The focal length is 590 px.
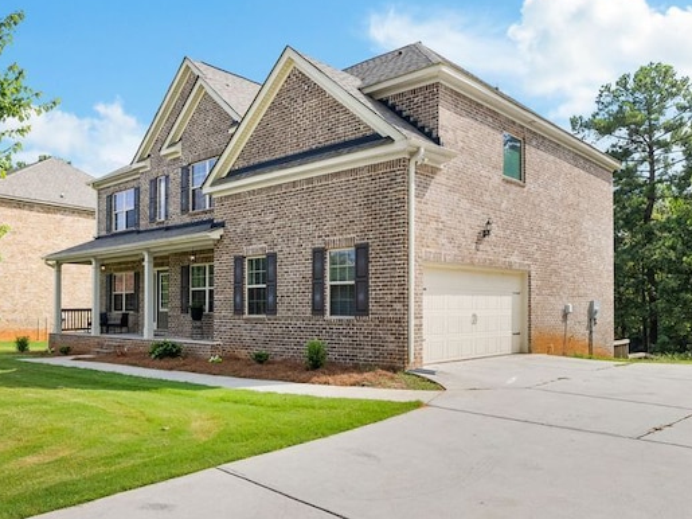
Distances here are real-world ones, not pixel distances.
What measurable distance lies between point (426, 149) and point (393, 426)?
267 inches

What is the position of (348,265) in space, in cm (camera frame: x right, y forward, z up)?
(7, 1321, -18)

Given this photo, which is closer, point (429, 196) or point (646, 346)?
point (429, 196)

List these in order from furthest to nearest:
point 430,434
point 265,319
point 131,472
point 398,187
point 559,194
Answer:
point 559,194
point 265,319
point 398,187
point 430,434
point 131,472

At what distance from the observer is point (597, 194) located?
1965cm

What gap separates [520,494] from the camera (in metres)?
4.66

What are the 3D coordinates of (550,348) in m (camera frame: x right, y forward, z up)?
(5.79, 16.31, -2.56)

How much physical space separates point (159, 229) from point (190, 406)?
13.5m

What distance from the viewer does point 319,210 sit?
45.4 feet

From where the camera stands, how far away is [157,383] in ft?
39.3

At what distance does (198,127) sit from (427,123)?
9973 mm

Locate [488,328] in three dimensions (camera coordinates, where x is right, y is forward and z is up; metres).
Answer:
(3.58, 14.54, -1.77)

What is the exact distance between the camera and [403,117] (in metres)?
14.2

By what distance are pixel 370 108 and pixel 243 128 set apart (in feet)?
15.3

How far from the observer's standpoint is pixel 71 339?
2057 centimetres

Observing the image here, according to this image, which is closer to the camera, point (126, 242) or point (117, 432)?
point (117, 432)

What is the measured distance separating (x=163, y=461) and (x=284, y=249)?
901cm

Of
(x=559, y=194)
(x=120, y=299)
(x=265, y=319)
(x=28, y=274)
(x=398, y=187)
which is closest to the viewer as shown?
(x=398, y=187)

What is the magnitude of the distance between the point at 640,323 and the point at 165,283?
2523cm

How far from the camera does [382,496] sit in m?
4.71

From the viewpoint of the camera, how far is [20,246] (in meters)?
29.1

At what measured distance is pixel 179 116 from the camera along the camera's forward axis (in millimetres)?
21660
